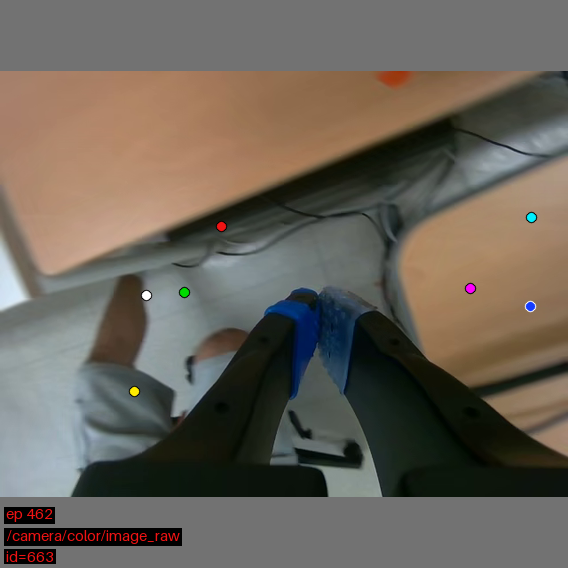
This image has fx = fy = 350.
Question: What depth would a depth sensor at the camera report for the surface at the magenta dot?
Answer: Depth: 341 millimeters.

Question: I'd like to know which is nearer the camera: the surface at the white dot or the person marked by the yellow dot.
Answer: The person marked by the yellow dot.

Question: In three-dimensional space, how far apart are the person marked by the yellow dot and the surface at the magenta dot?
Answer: Roughly 687 millimeters in a straight line.

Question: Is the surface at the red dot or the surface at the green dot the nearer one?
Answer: The surface at the red dot, it seems.

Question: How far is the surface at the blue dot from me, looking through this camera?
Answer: About 332 millimeters.

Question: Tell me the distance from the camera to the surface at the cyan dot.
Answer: Approximately 318 millimeters.

